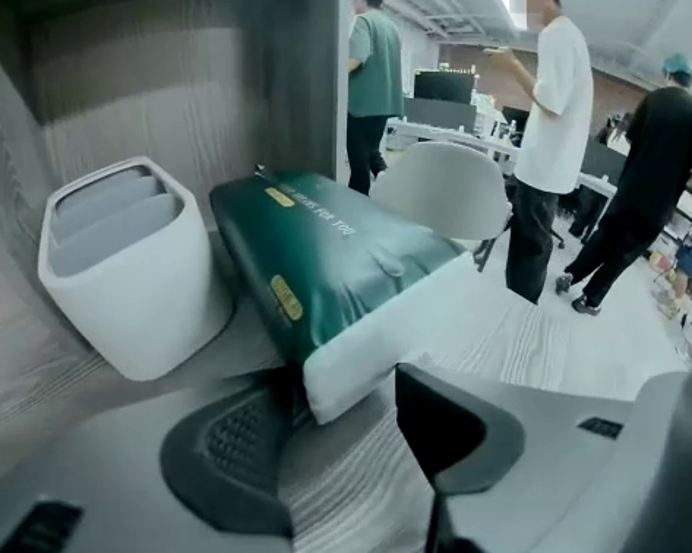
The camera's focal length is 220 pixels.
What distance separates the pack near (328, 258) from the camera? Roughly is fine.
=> 3 inches
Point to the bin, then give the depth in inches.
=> (132, 264), 3 inches
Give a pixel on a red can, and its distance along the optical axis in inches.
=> This photo doesn't show any red can.
